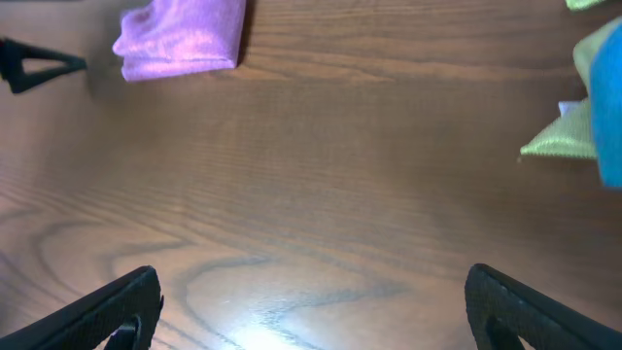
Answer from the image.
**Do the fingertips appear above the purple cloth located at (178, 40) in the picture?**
No.

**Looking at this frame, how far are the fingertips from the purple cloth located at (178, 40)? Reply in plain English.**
Around 334 mm, I'd say.

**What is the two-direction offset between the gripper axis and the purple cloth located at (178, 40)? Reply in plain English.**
It's 143 mm left and 62 mm up.

